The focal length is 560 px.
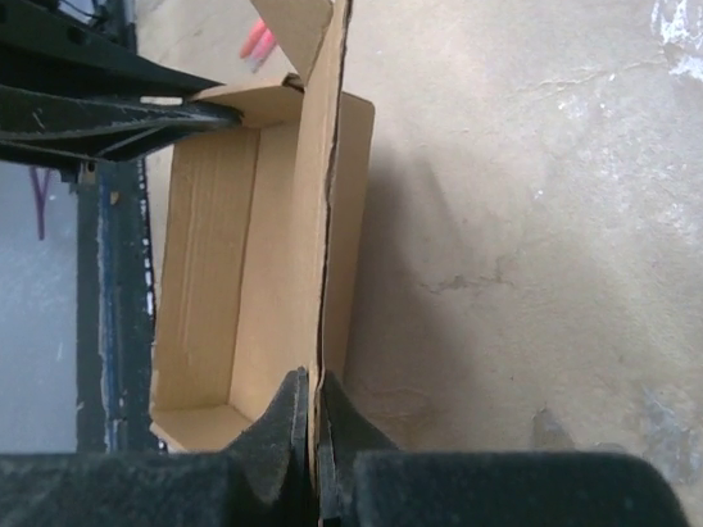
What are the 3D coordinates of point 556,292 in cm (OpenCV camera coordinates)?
(8.0, 1.2, 22.5)

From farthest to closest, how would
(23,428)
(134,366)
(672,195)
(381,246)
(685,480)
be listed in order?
(23,428) → (134,366) → (381,246) → (672,195) → (685,480)

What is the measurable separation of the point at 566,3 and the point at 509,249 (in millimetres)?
113

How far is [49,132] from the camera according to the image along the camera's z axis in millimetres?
237

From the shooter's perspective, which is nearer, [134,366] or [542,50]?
[542,50]

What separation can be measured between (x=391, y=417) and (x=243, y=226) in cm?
13.4

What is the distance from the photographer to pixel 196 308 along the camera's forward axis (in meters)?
0.311

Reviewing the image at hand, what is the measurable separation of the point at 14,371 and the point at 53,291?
0.101 m

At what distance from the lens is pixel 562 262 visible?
8.88 inches

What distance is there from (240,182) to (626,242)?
194mm

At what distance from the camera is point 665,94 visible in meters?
0.216

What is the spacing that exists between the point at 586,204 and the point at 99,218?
0.427 m

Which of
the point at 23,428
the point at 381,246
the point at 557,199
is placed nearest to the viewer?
the point at 557,199

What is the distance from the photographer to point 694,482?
0.181 m

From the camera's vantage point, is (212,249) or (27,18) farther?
(212,249)

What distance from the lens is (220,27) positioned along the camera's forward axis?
17.86 inches

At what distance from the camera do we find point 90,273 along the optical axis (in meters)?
0.490

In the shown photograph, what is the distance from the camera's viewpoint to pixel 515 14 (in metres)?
0.268

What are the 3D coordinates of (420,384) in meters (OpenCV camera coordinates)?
(0.031, 0.055, 0.254)

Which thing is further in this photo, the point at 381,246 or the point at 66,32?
the point at 381,246

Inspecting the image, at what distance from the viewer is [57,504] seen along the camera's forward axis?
3.1 cm

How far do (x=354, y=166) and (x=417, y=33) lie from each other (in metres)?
0.106

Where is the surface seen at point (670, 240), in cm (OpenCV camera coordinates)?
(11.3, -0.8, 20.3)
